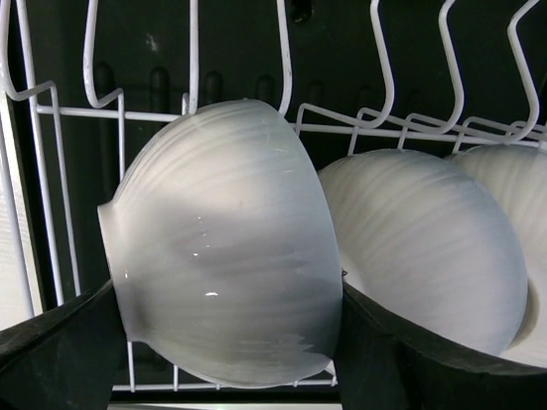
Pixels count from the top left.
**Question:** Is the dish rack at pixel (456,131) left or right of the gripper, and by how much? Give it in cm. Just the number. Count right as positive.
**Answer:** 12.9

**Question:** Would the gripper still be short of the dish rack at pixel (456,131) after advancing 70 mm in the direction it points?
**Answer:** Yes

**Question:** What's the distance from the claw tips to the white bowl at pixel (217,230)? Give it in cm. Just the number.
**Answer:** 4.4

